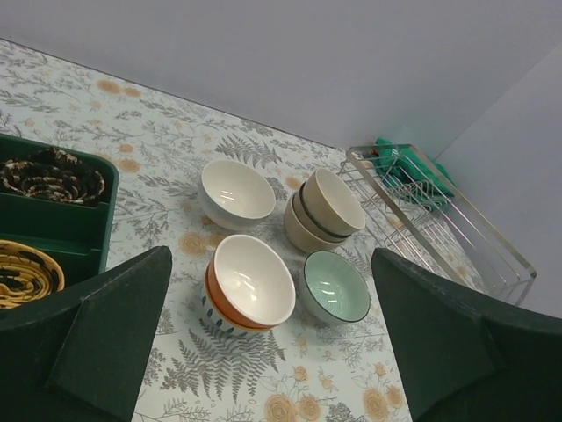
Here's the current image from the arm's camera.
1. Quick one: depth of the pale teal bowl at x=332, y=287?
0.516 m
2. Give the depth of the dish rack at x=440, y=232 relative to the camera.
0.879 m
3. Judging by the image, how wide do you think the white bowl at x=237, y=198 is?
0.112 m
